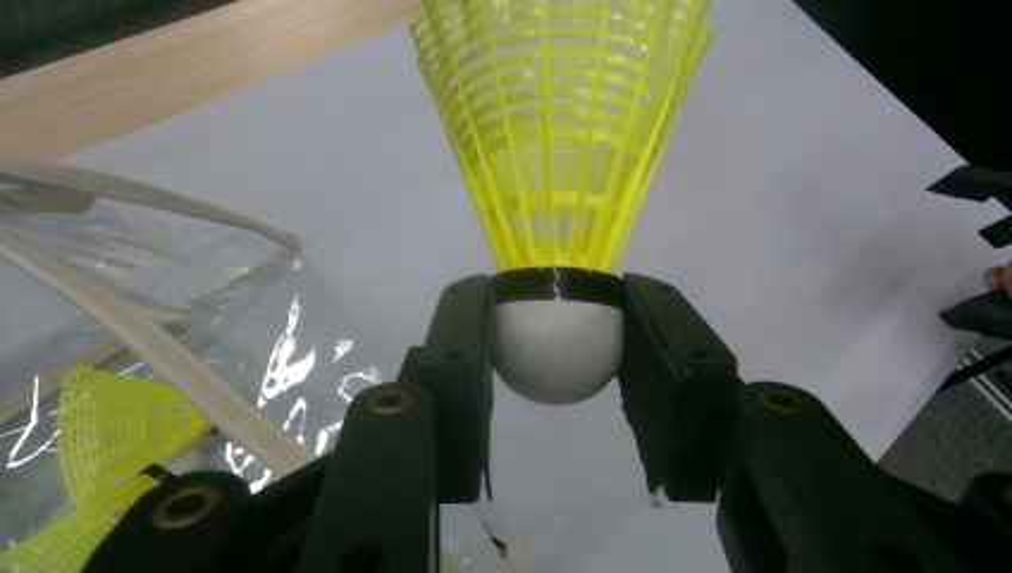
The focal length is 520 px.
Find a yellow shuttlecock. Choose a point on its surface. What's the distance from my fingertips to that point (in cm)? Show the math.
Where the fingertips would meet: pixel (550, 320), depth ≈ 11.4 cm
Yellow shuttlecock: pixel (127, 423), depth ≈ 25.9 cm
Ahead = object depth − fingertip depth = 25.9 − 11.4 = 14.5 cm
Right of the fingertips ≈ -20.1 cm
Down from the fingertips ≈ 6.2 cm
Distance = √(ahead² + right² + down²) = √(14.5² + (-20.1)² + 6.2²) = 25.5 cm
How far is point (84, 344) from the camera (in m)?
0.307
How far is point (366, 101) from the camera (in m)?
0.404
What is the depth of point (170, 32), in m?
0.418
